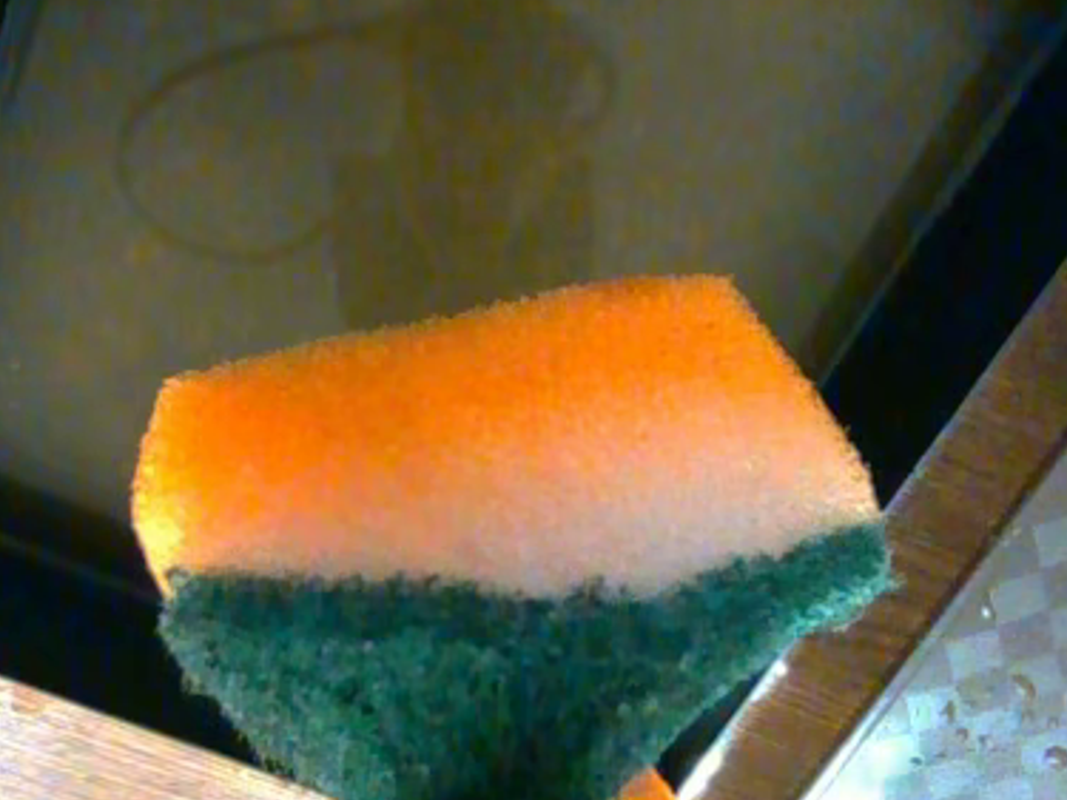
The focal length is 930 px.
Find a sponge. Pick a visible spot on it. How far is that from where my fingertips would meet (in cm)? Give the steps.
Where the fingertips would meet: at (469, 749), depth ≈ 9.5 cm
Sponge: at (505, 565), depth ≈ 6.0 cm
Ahead = object depth − fingertip depth = 6.0 − 9.5 = -3.5 cm
Right of the fingertips ≈ 0.3 cm
Down from the fingertips ≈ -2.4 cm
Straight-line distance = √(ahead² + right² + down²) = √((-3.5)² + 0.3² + (-2.4)²) = 4.3 cm
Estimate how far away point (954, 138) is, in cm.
17.9
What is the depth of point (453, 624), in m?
0.06
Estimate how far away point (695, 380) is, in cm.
6.5
